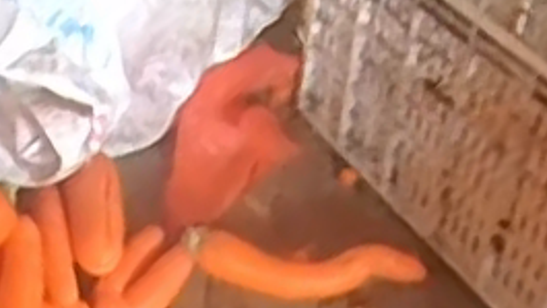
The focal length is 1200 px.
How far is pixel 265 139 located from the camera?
1400 mm

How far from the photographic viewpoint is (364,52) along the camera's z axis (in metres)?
1.328

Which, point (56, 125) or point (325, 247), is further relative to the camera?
point (325, 247)

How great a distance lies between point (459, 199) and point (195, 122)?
0.325m

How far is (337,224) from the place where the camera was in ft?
4.551

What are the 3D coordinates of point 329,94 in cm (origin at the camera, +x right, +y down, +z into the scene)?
(6.6, -7.1, 143.6)

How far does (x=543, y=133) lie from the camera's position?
1.150 m

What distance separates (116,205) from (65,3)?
0.776 feet

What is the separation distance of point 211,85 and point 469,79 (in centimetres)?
36.7

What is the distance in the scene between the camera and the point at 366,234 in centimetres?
138.4

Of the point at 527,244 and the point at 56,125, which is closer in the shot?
the point at 56,125

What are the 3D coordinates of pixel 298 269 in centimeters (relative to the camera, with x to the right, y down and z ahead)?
(2.6, 12.2, 126.7)

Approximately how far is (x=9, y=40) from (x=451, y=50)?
1.422ft

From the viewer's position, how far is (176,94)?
1.422 meters

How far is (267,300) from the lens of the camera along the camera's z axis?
4.056 feet

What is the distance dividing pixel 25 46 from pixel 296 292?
38.7 cm

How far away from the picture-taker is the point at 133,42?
129.1cm

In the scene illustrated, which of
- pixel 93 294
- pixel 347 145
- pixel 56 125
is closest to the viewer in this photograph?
pixel 56 125

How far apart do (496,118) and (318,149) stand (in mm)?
299

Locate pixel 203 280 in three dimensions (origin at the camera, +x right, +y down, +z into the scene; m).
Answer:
(-0.073, 0.131, 1.246)

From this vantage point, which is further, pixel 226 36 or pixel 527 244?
pixel 226 36

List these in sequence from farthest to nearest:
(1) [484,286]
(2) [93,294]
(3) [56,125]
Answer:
(1) [484,286]
(2) [93,294]
(3) [56,125]

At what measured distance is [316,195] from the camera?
4.568 feet
